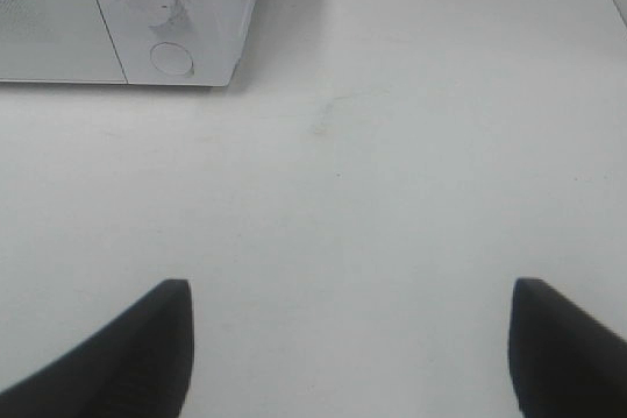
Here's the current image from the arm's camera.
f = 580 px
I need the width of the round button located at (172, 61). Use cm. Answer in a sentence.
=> The physical width of the round button located at (172, 61) comes out to 3.5 centimetres.
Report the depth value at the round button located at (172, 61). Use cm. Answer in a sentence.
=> Along the camera's viewing axis, the round button located at (172, 61) is 50.8 centimetres out.
